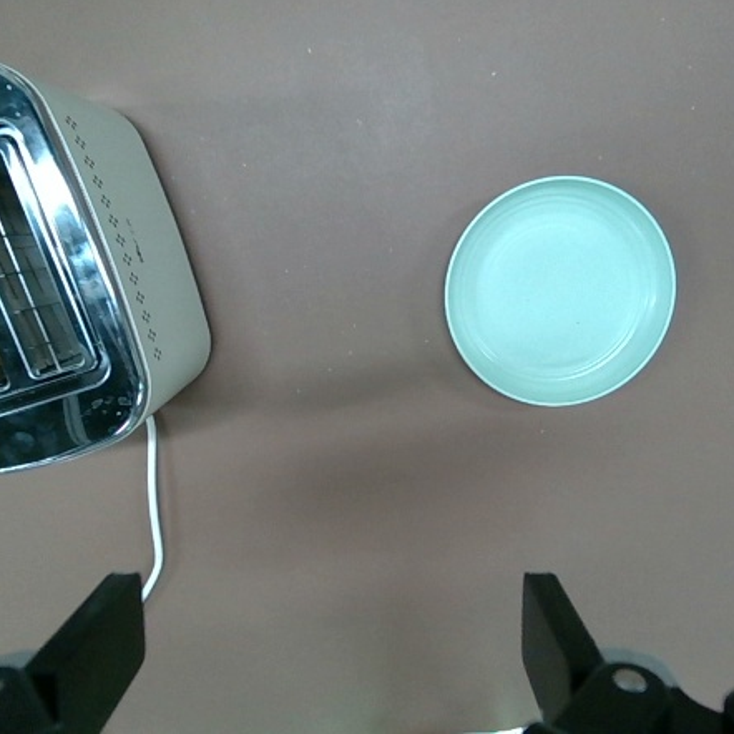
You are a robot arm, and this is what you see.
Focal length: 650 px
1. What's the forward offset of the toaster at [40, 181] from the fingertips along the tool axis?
23.2 centimeters along the approach axis.
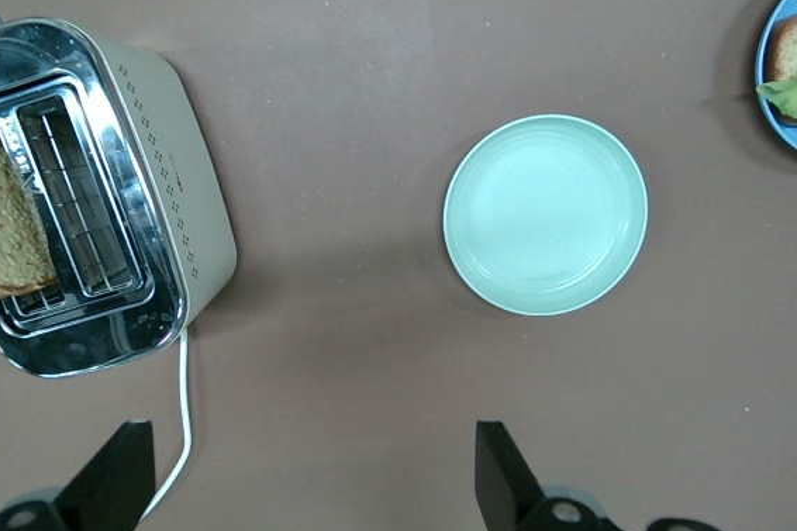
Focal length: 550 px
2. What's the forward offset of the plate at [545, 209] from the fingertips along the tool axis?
39.1 centimeters along the approach axis.
